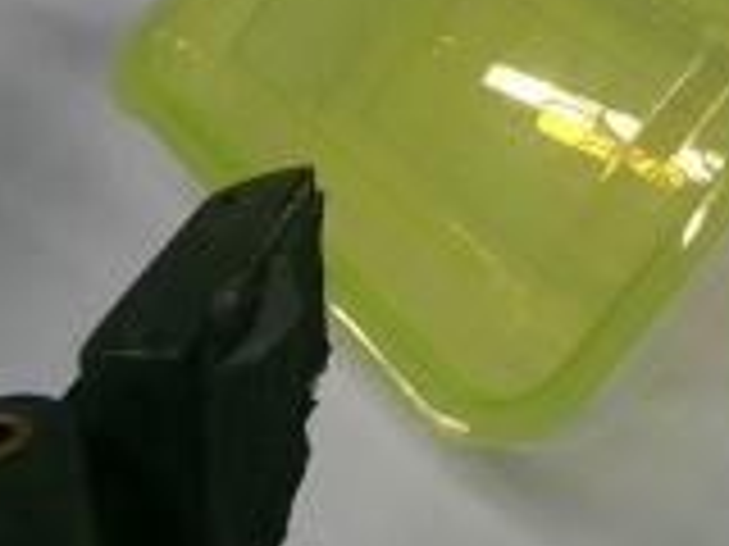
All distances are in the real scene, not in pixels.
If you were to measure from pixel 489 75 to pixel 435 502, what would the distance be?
10.1 centimetres

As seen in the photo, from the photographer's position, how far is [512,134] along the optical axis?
232 millimetres

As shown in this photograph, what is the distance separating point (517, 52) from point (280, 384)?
6.59 inches

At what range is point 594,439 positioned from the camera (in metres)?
0.206

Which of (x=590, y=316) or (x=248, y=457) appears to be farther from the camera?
(x=590, y=316)

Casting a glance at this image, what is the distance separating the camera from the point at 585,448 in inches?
8.13

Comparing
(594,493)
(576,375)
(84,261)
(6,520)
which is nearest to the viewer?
(6,520)

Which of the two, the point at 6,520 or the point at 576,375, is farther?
the point at 576,375

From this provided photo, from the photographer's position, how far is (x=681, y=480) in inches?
7.64

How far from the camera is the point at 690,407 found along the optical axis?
0.197 meters

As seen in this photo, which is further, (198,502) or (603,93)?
(603,93)

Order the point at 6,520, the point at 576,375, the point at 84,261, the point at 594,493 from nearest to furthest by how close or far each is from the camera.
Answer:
the point at 6,520, the point at 576,375, the point at 594,493, the point at 84,261

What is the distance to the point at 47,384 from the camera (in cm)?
29.8

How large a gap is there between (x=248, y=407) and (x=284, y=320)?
1.1cm

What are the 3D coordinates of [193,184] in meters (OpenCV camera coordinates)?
(-0.047, -0.026, 0.292)

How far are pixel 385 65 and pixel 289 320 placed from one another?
0.172 meters

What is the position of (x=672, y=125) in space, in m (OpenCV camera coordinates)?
(0.068, -0.032, 0.210)

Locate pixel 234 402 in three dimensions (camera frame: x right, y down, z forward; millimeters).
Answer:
(-9, 9, 76)

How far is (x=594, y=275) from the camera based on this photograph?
213mm

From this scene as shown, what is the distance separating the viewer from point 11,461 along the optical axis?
7.0 centimetres

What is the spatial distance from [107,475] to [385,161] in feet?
0.594

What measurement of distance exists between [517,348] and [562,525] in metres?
0.039

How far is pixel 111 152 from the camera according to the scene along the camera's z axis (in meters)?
0.315
